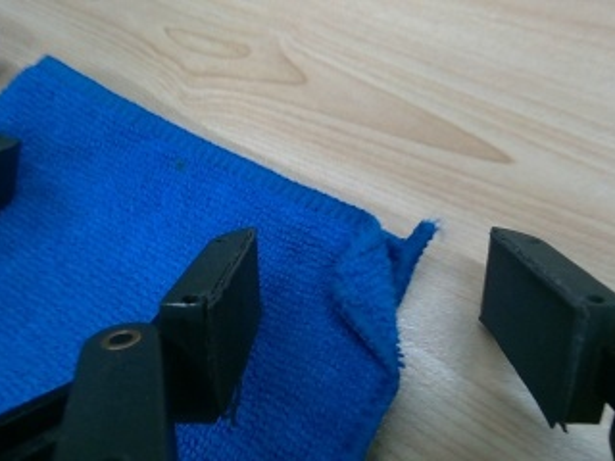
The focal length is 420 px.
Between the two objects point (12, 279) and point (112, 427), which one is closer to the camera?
point (112, 427)

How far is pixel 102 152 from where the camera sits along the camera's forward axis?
0.397 ft

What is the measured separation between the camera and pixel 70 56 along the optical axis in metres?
0.162

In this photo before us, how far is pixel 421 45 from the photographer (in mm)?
143

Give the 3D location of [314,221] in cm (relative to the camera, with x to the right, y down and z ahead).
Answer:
(0.2, -0.2, 10.1)

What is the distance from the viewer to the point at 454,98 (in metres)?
0.133

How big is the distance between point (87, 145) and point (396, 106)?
0.094 meters

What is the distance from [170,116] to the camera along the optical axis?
0.145 m

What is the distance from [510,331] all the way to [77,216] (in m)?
0.106

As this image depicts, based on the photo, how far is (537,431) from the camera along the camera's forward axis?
0.095m

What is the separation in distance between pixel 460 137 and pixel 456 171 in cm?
1.3

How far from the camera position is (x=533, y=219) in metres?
0.114

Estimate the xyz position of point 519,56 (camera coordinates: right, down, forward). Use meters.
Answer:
(0.072, -0.059, 0.137)

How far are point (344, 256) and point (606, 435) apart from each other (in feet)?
0.238

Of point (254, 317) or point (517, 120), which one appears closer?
point (254, 317)

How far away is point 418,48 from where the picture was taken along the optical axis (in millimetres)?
143

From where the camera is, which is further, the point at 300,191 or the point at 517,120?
the point at 517,120

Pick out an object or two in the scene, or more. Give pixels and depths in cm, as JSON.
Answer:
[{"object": "cloth", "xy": [122, 250], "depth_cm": 10.5}]
